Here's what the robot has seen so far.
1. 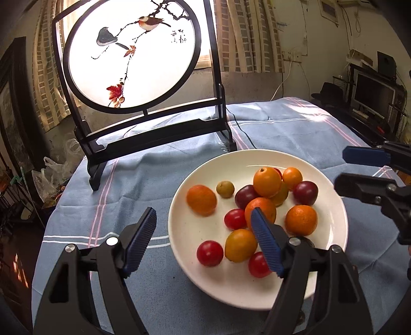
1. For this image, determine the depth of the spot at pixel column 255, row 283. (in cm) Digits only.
13.8
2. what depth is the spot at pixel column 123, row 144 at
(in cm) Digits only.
34.6
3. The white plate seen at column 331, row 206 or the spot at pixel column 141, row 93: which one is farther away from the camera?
spot at pixel column 141, row 93
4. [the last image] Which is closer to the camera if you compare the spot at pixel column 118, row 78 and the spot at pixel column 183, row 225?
spot at pixel column 183, row 225
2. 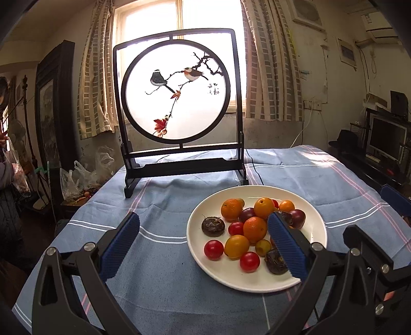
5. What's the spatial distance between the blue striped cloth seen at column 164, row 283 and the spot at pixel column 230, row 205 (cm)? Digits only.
18.3
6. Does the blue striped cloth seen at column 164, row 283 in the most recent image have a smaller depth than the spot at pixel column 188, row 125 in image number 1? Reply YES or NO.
YES.
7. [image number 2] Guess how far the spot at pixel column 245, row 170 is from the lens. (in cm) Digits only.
42.2
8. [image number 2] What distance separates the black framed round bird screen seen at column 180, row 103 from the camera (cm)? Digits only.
39.6
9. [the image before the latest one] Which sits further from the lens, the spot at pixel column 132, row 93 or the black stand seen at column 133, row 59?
spot at pixel column 132, row 93
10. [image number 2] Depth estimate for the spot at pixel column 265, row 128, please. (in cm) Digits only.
108.9
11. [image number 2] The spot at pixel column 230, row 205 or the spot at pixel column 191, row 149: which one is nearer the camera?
spot at pixel column 230, row 205
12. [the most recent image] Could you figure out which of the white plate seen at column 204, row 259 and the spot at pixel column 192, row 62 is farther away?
spot at pixel column 192, row 62
